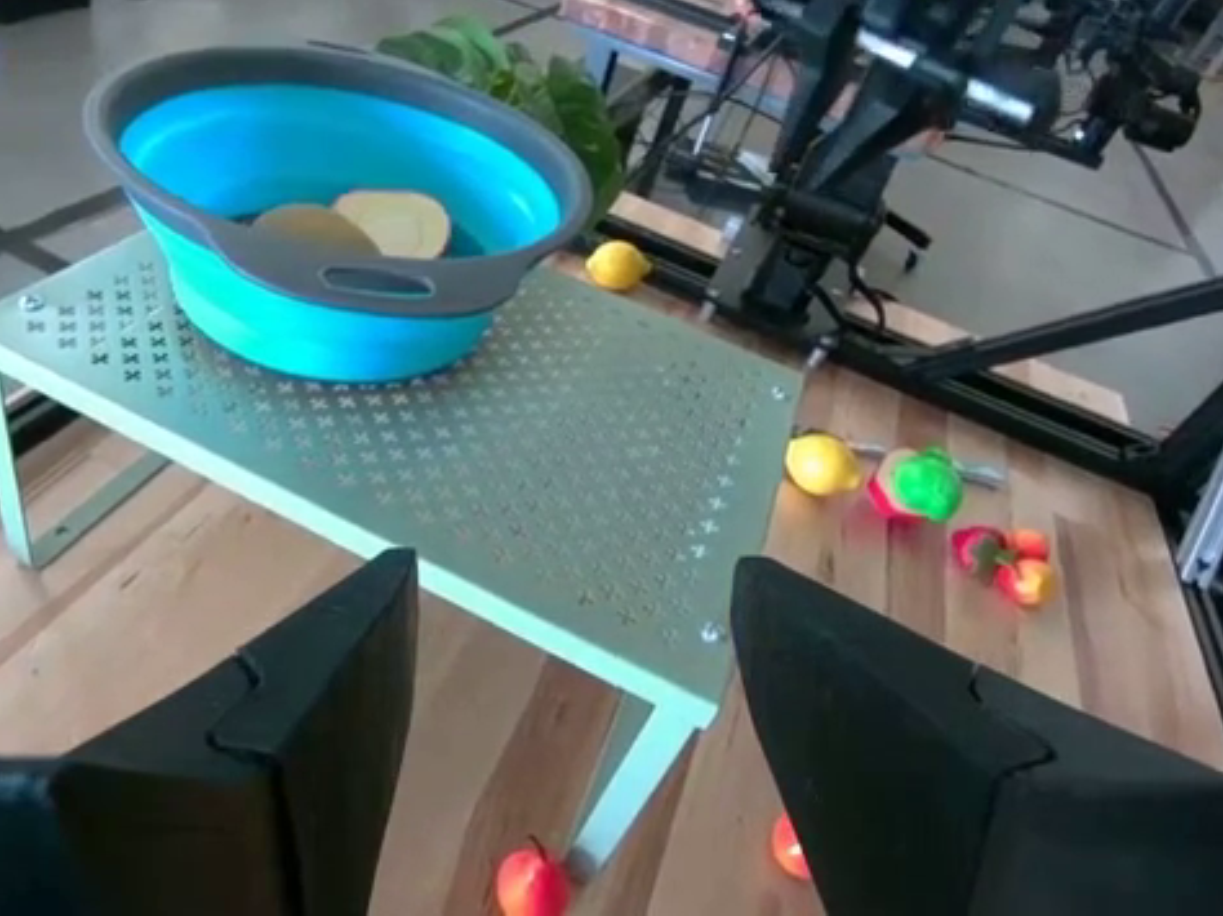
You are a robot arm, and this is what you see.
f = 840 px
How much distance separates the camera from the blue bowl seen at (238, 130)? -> 39.1 cm
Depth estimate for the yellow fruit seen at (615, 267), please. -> 74.6 cm
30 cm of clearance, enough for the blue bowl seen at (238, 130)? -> Yep
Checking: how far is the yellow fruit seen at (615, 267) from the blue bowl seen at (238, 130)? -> 42.2 cm
